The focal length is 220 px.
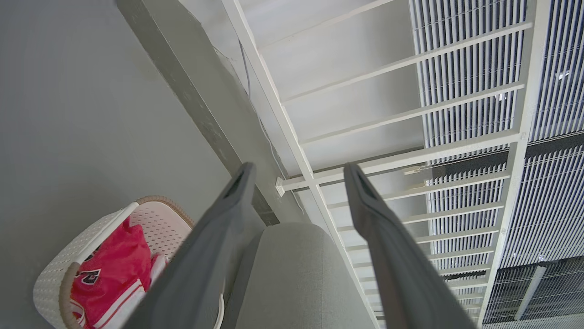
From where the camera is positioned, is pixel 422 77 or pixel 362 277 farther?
pixel 362 277

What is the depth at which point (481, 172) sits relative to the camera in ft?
3.058

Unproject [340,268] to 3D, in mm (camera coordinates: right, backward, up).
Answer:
(153, -683, -344)

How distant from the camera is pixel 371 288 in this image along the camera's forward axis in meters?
1.456

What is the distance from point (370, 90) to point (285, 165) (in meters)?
0.536

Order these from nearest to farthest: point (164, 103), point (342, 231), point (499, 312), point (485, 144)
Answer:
point (164, 103) → point (485, 144) → point (342, 231) → point (499, 312)

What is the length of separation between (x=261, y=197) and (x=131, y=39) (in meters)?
0.643

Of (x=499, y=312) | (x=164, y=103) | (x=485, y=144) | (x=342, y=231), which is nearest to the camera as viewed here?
(x=164, y=103)

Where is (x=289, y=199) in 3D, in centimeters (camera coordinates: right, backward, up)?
(-0.9, -115.2, -21.8)

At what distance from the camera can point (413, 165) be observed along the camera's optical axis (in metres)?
0.996

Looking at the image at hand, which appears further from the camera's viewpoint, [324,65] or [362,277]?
[362,277]

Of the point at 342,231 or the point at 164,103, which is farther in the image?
the point at 342,231

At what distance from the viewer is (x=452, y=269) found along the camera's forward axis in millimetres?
1244

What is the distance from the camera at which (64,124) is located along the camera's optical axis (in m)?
0.387

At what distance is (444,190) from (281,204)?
75.1 cm

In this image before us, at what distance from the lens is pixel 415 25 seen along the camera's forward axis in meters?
0.654

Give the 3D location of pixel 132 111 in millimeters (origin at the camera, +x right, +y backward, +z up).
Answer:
(-379, -524, 109)

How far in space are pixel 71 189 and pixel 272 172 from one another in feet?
2.351

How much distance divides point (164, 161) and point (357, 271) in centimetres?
128.6

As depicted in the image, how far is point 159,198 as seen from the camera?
38.8 cm

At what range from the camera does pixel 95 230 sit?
301 mm

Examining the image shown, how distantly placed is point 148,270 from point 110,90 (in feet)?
1.293

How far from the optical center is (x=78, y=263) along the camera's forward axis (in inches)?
10.06
